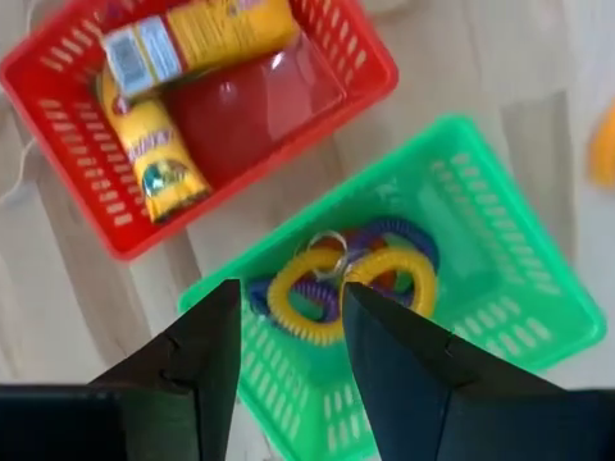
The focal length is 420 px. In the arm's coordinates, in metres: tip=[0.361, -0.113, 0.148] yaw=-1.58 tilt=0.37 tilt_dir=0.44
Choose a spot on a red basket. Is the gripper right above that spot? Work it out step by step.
Red basket: at (71, 77)
Going straight down, the gripper lands at: (307, 266)
Gap right in the picture ≈ -0.125 m
Gap up in the picture ≈ 0.102 m
Picture right, in the arm's axes = (cos(yaw), sin(yaw)) = (cos(-1.58), sin(-1.58)) = (-0.009, -1.000)
Picture up, in the arm's axes = (-sin(yaw), cos(yaw)) = (1.000, -0.009)
Move = gap right · picture right + gap up · picture up = -0.125 · (-0.009, -1.000) + 0.102 · (1.000, -0.009) = (0.103, 0.124) m
Target = tip + move = (0.361, -0.113) + (0.103, 0.124) = (0.464, 0.011) m
Distance to move = √(0.103² + 0.124²) = 0.161 m
Lined up (within 0.02 m)? 0.161 ≥ 0.02, so no
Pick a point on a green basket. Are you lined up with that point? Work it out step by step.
Green basket: at (506, 231)
Going straight down, the gripper lands at: (307, 266)
Gap right in the picture ≈ 0.089 m
Gap up in the picture ≈ 0.019 m
Picture right, in the arm's axes = (cos(yaw), sin(yaw)) = (cos(-1.58), sin(-1.58)) = (-0.009, -1.000)
Picture up, in the arm's axes = (-sin(yaw), cos(yaw)) = (1.000, -0.009)
Move = gap right · picture right + gap up · picture up = 0.089 · (-0.009, -1.000) + 0.019 · (1.000, -0.009) = (0.018, -0.089) m
Target = tip + move = (0.361, -0.113) + (0.018, -0.089) = (0.379, -0.202) m
Distance to move = √(0.018² + (-0.089)²) = 0.091 m
Lined up (within 0.02 m)? 0.091 ≥ 0.02, so no
